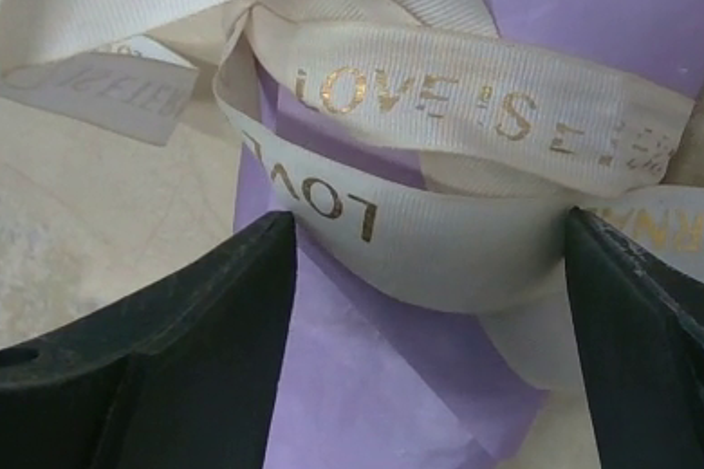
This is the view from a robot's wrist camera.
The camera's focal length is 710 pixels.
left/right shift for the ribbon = right: 0.7 inches
